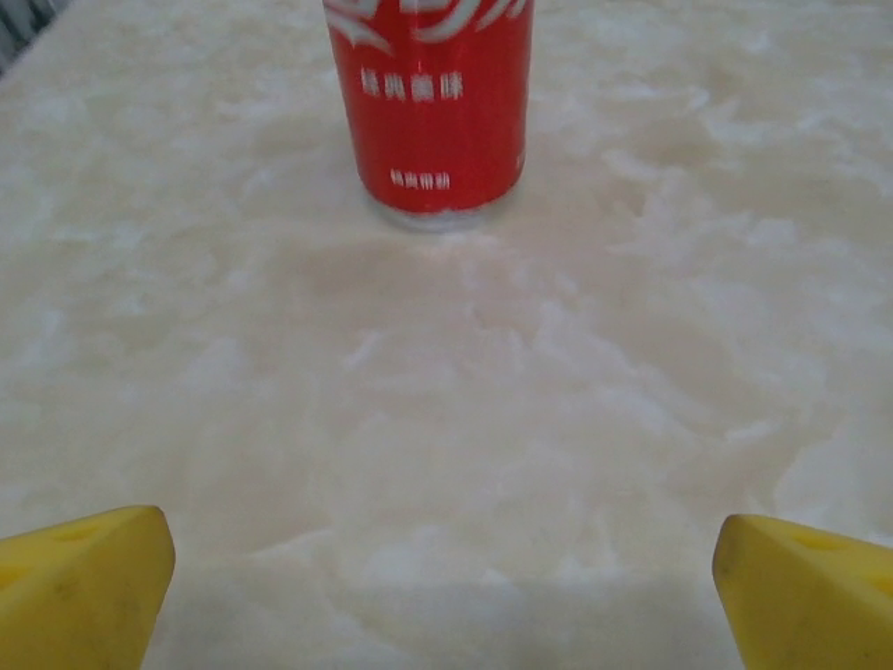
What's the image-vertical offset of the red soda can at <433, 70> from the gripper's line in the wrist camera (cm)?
7.3cm up
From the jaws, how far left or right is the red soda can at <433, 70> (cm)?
0.3cm to the left
